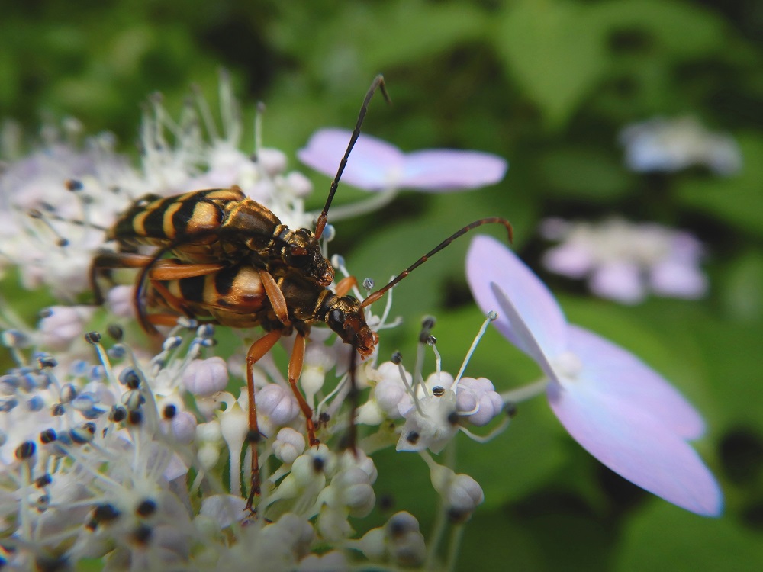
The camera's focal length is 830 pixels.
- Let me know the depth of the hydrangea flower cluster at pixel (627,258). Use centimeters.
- Approx. 42.9 cm.
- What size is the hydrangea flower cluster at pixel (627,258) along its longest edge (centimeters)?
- Approx. 8.5 cm.
